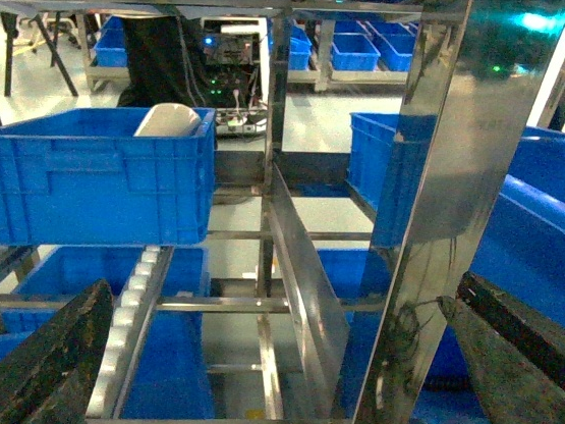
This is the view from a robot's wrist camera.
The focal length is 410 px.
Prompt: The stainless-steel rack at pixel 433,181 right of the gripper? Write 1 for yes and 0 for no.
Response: 1

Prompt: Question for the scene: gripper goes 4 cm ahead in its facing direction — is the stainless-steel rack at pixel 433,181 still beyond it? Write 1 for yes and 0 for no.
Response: 1

